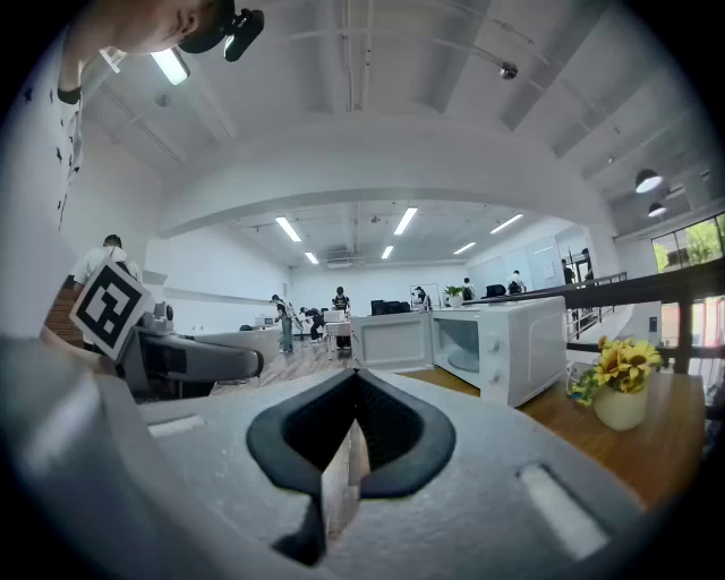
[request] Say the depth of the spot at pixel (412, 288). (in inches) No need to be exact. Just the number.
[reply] 203
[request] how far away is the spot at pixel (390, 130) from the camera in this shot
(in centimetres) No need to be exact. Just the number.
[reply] 160
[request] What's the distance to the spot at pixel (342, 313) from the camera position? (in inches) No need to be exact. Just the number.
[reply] 142
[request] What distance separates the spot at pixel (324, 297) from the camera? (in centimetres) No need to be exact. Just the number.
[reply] 509
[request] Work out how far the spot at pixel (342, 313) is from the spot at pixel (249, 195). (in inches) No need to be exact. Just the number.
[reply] 107
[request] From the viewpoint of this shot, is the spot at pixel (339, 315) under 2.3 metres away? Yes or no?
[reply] No.
